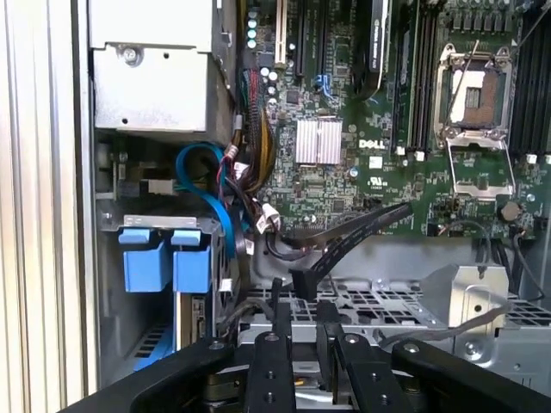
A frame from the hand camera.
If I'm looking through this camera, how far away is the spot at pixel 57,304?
36.6 centimetres
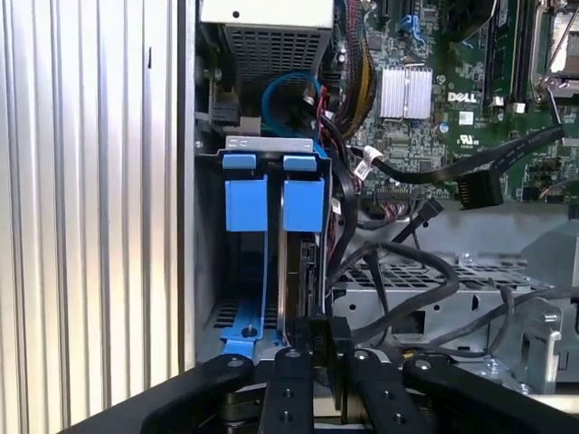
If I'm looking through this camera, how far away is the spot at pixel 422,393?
10.7 centimetres
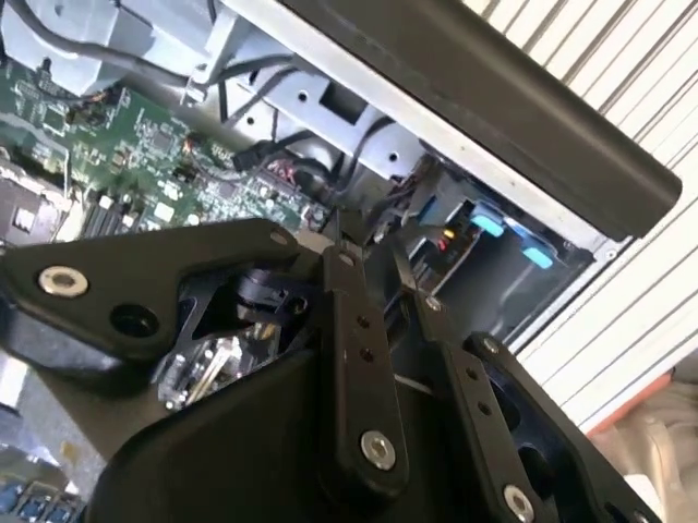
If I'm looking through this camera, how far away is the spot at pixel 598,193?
18.4 centimetres
